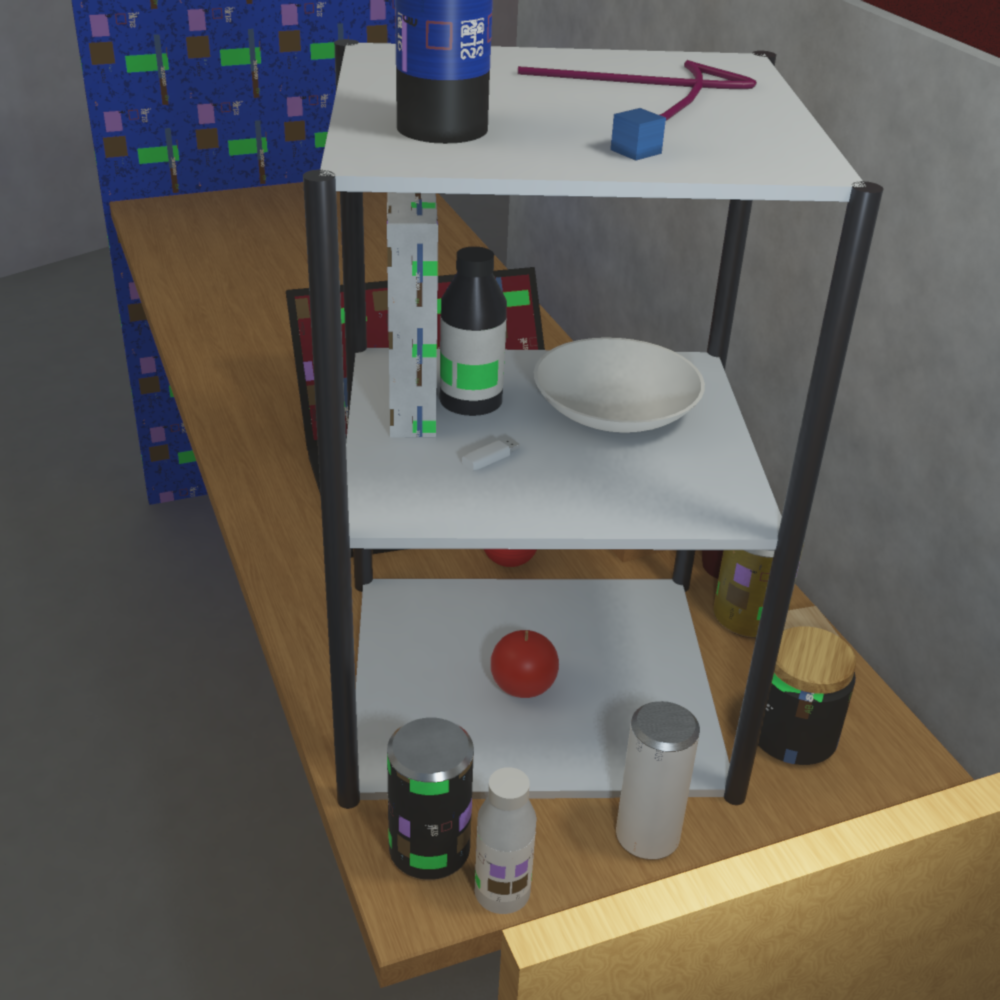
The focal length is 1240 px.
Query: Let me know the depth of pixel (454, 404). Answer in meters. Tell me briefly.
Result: It's 1.030 m away.
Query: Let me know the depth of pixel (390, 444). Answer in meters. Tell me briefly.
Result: It's 0.991 m away.
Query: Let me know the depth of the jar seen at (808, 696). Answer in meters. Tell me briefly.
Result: It's 1.049 m away.
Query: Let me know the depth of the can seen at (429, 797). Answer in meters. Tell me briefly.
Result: It's 0.923 m away.
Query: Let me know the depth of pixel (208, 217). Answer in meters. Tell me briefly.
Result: It's 2.047 m away.
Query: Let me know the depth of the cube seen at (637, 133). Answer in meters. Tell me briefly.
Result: It's 0.764 m away.
